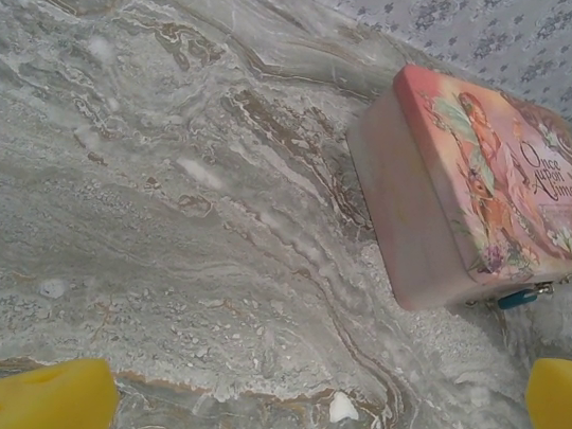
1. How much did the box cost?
Can't tell from the photo.
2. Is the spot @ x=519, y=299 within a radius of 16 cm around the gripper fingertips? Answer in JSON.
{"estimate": false}
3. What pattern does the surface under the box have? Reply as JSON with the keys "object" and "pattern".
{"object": "surface", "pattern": "marble-like swirls and veins"}
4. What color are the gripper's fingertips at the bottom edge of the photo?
The gripper's fingertips are yellow.
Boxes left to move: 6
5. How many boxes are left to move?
6 boxes
